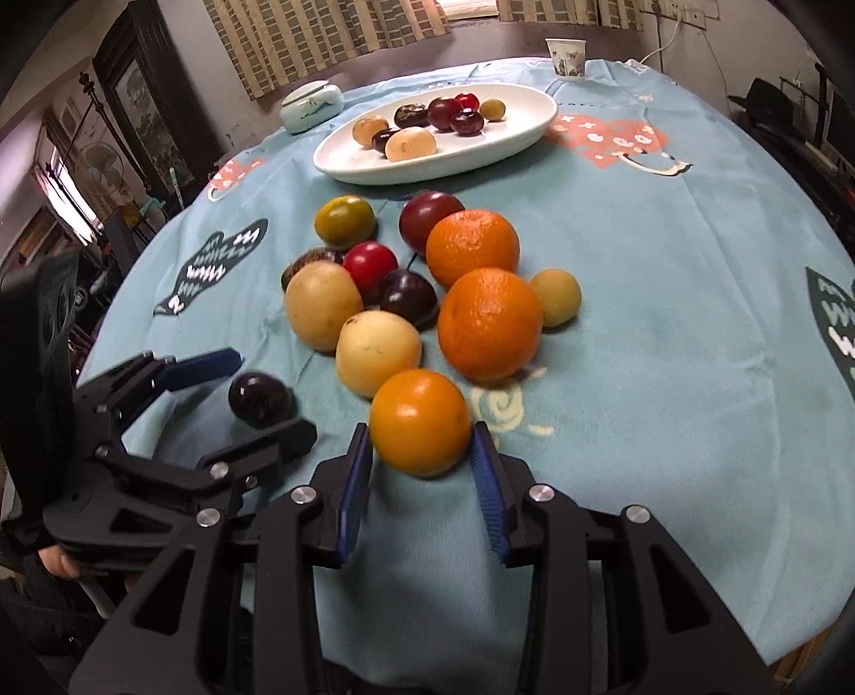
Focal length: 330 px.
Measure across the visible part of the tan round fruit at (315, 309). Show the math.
Real size ≈ 4.1 cm
Edges: (297, 336), (344, 269)
Size in pixels = sqrt((344 - 297)^2 + (336 - 269)^2) = 82 px
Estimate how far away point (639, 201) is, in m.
0.176
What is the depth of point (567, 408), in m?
0.121
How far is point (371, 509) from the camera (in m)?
0.116
